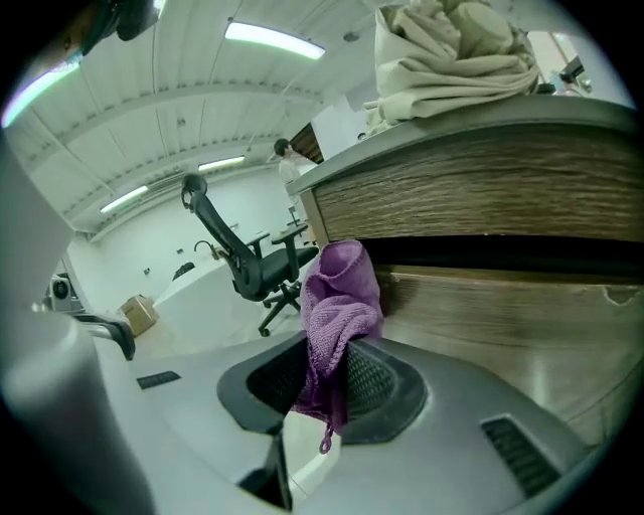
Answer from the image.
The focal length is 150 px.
Operator: Is the cloth at (340,301) more distant from the camera than 19 cm?
Robot: Nope
Operator: Tell which is farther away: point (322,393) or point (215,220).
Robot: The more distant is point (215,220).
Operator: Report the point-to-point distance between the cloth at (340,301) and point (396,203). Report lengths in centimetres.
Robot: The distance is about 7 cm.
Operator: Which of these two is further from the camera: point (396,203), point (291,367)?
Robot: point (396,203)
Operator: What's the z-distance of point (352,285) from the camera? Report lengths in centimetres.
Robot: Point (352,285) sits about 10 cm away.
Operator: Estimate how far point (451,265) lies from point (419,191) in the physical scene. Report lengths in centimetres.
Robot: I'd say 6 cm.
